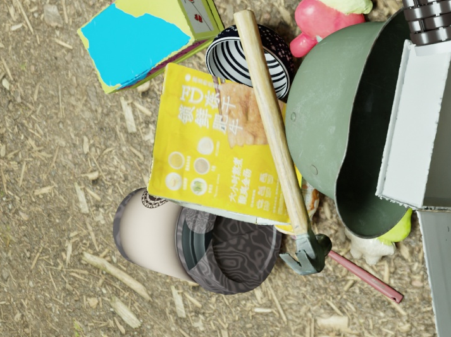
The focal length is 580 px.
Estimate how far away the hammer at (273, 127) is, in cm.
70.6
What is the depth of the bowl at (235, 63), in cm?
78.9
